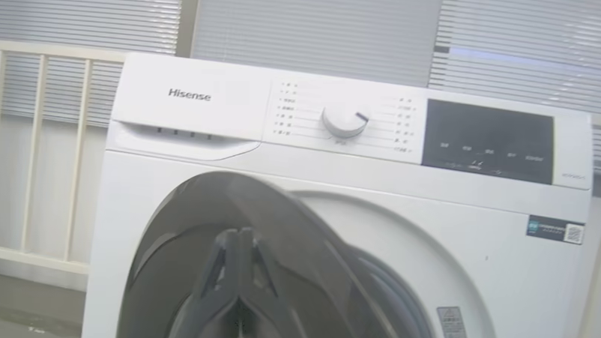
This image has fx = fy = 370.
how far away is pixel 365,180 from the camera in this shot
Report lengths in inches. From the lens, pixel 365,180 is about 17.1 inches away.
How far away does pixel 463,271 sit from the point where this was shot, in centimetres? The range from the camera to pixel 463,271 is 44.1 centimetres.
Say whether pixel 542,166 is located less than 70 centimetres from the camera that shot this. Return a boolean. True
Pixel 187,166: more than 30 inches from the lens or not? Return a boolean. False
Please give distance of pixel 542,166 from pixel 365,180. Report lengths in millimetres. As the crow flies, pixel 542,166 to pixel 365,180 is 192 millimetres.
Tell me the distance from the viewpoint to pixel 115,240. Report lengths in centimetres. The camera sees pixel 115,240 at a depth of 43.3 centimetres.
